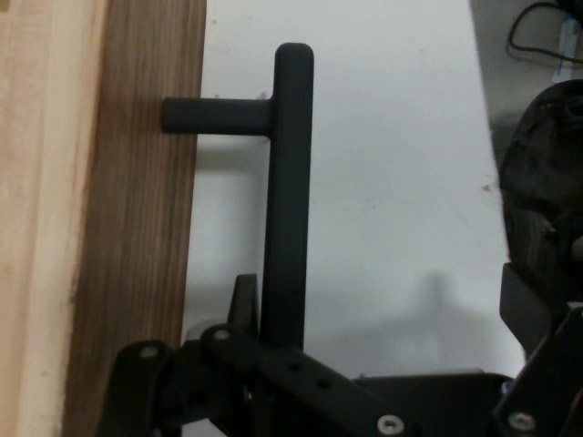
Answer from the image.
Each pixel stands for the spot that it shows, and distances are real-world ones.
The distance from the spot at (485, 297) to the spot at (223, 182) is 128 millimetres.
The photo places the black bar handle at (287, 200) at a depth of 177 millimetres.
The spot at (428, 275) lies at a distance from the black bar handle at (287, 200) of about 96 millimetres.
